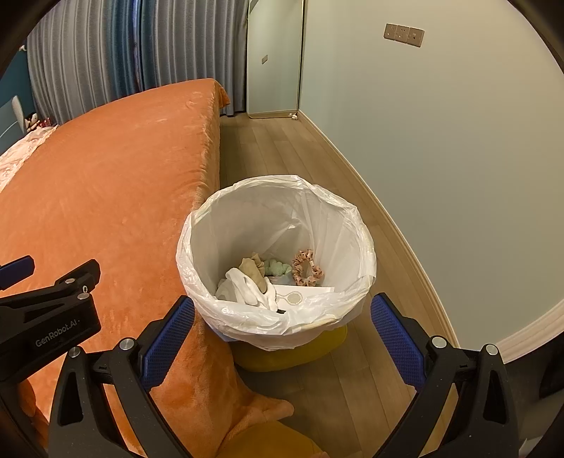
Q: Check which of the spot at pixel <268, 61> and the spot at pixel <314, 333> is farther from the camera.
A: spot at pixel <268, 61>
Q: Quick one: the spot at pixel <367, 146> or the spot at pixel <164, 296>, which is farther out from the camera?
A: spot at pixel <367, 146>
Q: Looking at this photo, what's the depth of the spot at pixel <173, 396>? [centimeters]
A: 16.6
Q: Camera distance of the spot at pixel <214, 262>? [centimeters]
A: 34.0
Q: How far back from the lens is the spot at pixel <304, 303>? [centimeters]
A: 23.0
